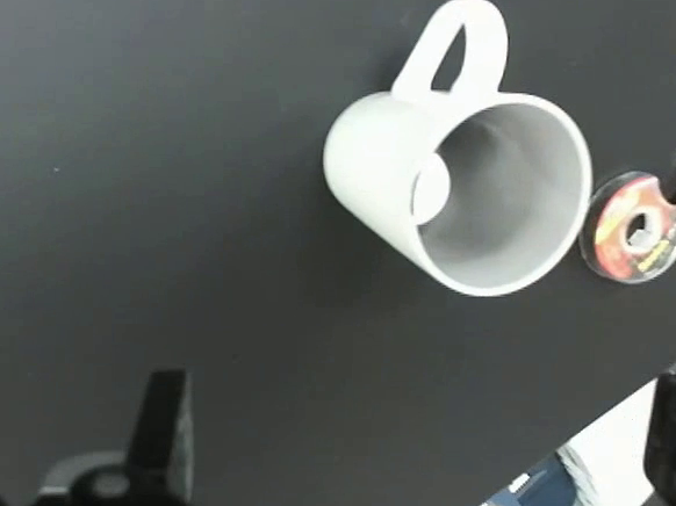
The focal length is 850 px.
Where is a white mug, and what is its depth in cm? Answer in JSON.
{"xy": [505, 207], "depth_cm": 41.3}
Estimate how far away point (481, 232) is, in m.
0.420
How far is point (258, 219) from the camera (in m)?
0.465
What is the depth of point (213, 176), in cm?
45.1
